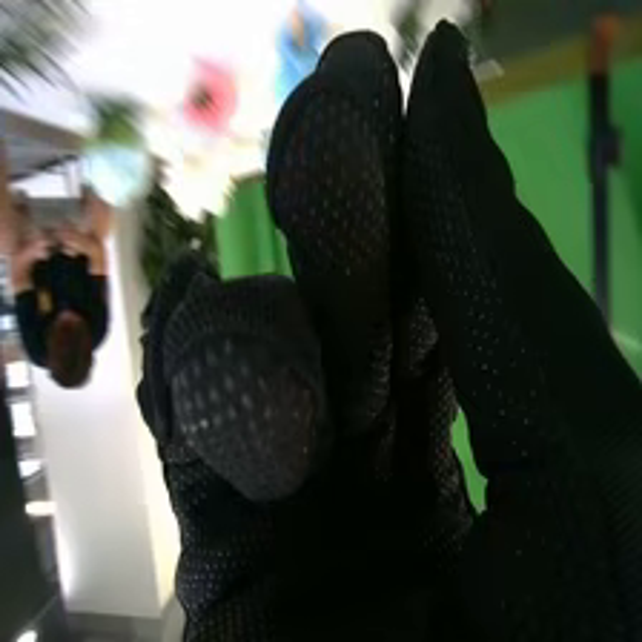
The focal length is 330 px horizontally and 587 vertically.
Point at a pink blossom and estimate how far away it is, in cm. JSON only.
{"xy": [213, 93], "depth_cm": 23.7}
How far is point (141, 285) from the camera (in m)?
3.035
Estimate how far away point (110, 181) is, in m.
0.241
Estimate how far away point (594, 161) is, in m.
0.407
